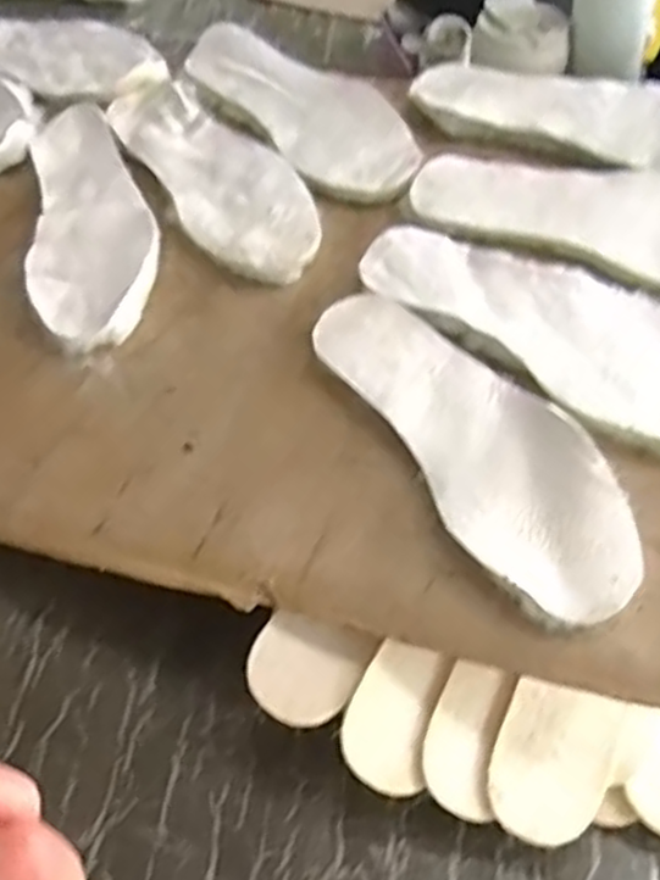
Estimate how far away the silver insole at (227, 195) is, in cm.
70.2
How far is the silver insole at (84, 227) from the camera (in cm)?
69.1
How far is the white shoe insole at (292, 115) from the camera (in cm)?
73.1
